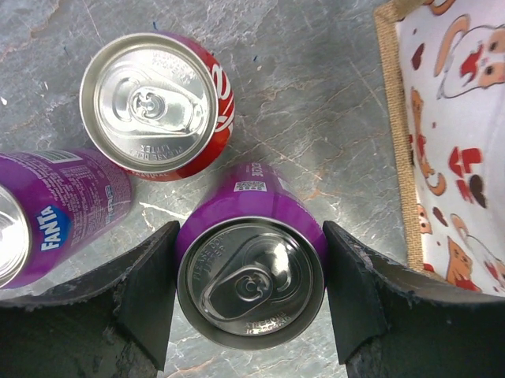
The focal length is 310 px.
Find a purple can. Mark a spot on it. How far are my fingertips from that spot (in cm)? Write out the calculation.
Where the fingertips would meet: pixel (252, 228), depth ≈ 14.9 cm
Purple can: pixel (251, 247), depth ≈ 11.0 cm
Forward = object depth - fingertip depth = 11.0 - 14.9 = -3.9 cm
Right of the fingertips ≈ 0.0 cm
Down from the fingertips ≈ 0.2 cm
Distance = √(forward² + right² + down²) = √((-3.9)² + 0.0² + 0.2²) = 3.9 cm
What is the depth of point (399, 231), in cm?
25.5
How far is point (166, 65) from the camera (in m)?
0.119
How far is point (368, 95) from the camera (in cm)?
23.6
